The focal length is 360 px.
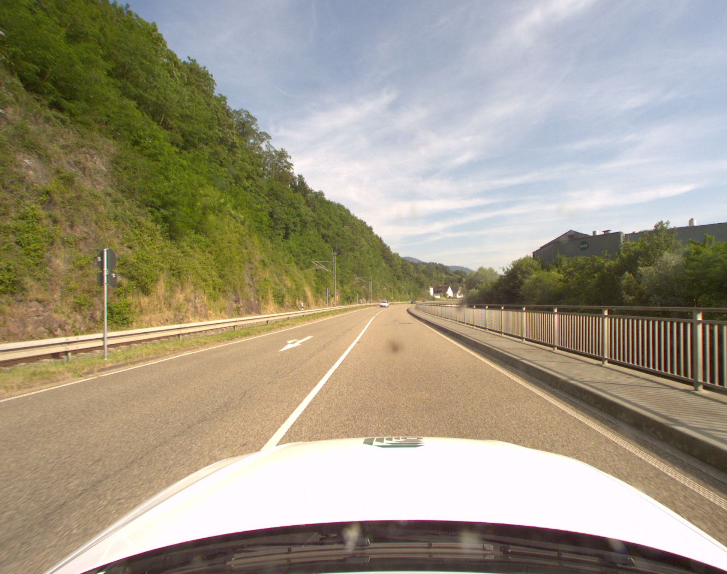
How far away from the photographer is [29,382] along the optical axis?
7088mm

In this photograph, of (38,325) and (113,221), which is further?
(113,221)

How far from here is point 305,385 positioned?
655 cm

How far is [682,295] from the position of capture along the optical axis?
30425 mm

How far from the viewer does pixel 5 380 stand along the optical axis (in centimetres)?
681

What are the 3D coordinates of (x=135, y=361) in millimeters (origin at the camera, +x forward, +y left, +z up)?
(9626, 5758, -1884)

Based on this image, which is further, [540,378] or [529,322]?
[529,322]

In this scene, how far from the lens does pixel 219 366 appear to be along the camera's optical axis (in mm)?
8789

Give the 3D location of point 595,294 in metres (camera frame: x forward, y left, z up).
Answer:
(42.01, -28.11, -0.89)

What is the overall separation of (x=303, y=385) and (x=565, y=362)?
544 cm

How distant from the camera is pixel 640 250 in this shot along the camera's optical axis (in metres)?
37.8

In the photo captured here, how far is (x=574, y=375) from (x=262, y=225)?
53856mm

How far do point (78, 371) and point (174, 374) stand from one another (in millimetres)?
2079

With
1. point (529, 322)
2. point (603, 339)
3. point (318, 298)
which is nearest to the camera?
point (603, 339)

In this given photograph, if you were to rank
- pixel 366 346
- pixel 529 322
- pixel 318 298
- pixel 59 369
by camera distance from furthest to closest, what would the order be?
pixel 318 298
pixel 366 346
pixel 529 322
pixel 59 369

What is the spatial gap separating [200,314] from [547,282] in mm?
55059

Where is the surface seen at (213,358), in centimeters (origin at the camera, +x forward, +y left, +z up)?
(1011, 403, -192)

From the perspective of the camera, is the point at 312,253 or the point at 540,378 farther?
the point at 312,253

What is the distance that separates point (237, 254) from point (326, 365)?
3505 cm

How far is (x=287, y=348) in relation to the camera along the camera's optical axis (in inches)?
468

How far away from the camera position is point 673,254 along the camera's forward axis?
32.0m

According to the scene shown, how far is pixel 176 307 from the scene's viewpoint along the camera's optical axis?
25462mm

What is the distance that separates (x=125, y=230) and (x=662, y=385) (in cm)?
2644
